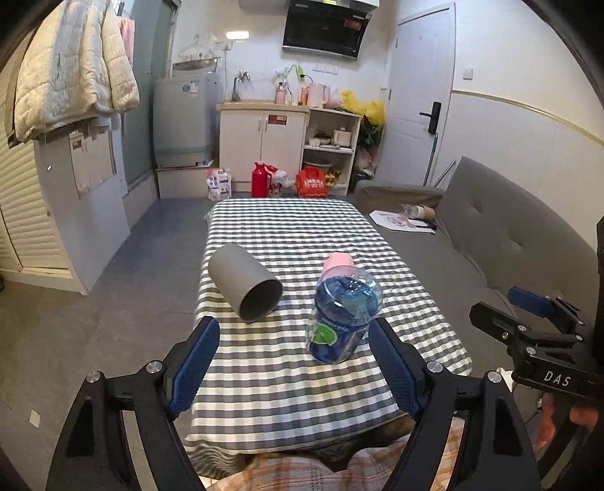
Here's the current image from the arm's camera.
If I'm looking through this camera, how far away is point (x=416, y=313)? About 0.35 m
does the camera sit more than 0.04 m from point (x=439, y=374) Yes
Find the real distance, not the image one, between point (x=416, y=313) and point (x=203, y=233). About 1.36 m
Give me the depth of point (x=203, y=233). About 1.42 m
